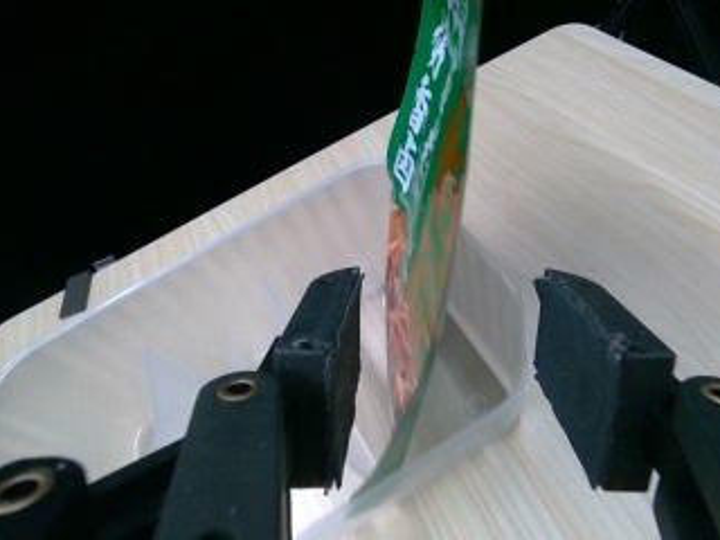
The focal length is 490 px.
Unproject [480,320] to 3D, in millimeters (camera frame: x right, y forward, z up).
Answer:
(65, 258, -27)

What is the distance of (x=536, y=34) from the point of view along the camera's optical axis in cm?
108.8

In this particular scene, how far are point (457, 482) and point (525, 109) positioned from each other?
11.92 inches

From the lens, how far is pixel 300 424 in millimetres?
74

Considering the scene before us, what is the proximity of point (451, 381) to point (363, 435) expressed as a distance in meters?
0.058

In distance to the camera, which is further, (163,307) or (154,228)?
(154,228)

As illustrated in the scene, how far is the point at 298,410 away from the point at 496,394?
0.697 feet

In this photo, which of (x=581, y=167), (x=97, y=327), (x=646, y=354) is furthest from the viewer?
(x=581, y=167)

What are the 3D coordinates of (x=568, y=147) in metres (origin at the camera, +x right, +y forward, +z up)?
(0.158, 0.358, 0.093)

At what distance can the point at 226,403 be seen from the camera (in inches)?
2.66

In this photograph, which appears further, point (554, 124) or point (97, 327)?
point (554, 124)

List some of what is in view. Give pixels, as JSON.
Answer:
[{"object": "pouch", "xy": [428, 226]}]

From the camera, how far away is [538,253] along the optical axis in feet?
1.017

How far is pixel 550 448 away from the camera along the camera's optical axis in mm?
237

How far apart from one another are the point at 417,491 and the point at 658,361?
0.671 feet

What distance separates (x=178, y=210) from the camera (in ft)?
3.277

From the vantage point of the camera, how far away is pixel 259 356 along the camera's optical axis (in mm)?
326

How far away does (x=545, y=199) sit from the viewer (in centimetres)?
33.5
